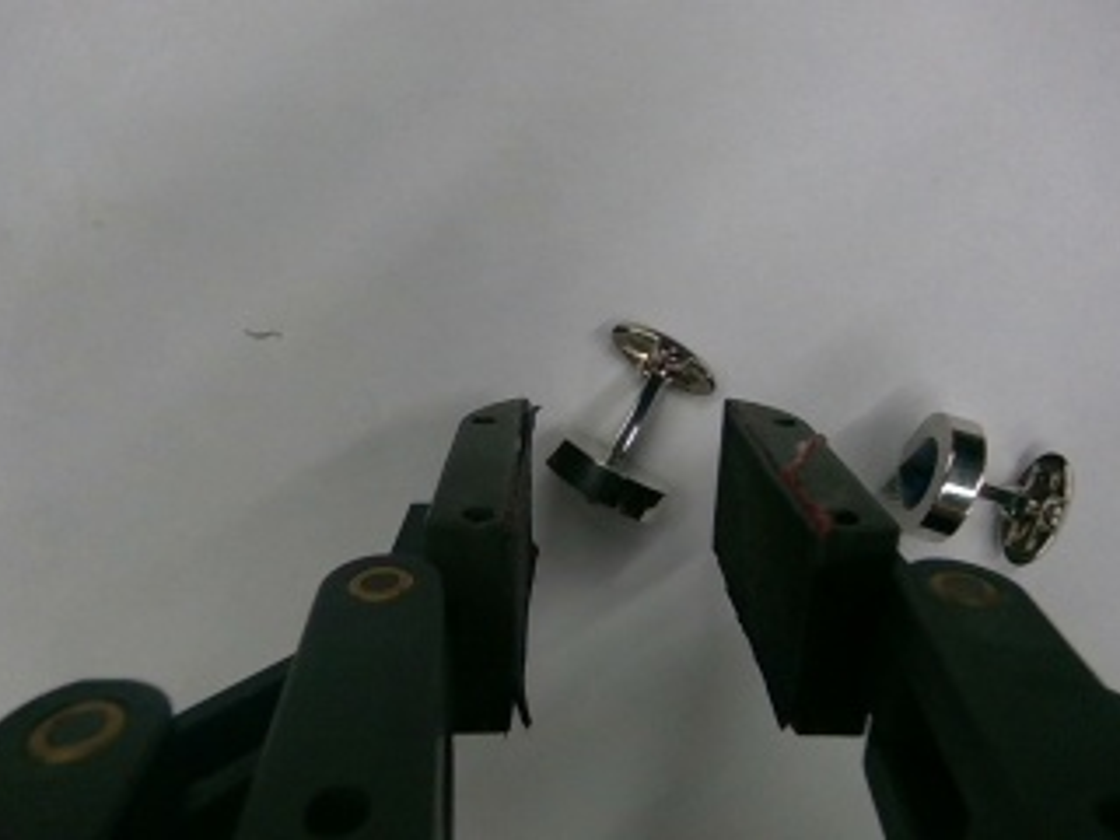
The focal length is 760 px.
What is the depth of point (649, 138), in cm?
11.3
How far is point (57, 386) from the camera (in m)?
0.117
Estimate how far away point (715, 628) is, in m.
0.118
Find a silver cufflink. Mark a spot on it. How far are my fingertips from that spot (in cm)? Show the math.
Where the fingertips would meet: at (618, 471), depth: about 11.4 cm
Silver cufflink: at (936, 484), depth: about 10.3 cm
Forward = object depth - fingertip depth = 10.3 - 11.4 = -1.1 cm
Right of the fingertips: about 4.2 cm
Down from the fingertips: about 0.1 cm
Distance = sqrt(forward^2 + right^2 + down^2) = sqrt((-1.1)^2 + 4.2^2 + 0.1^2) = 4.3 cm
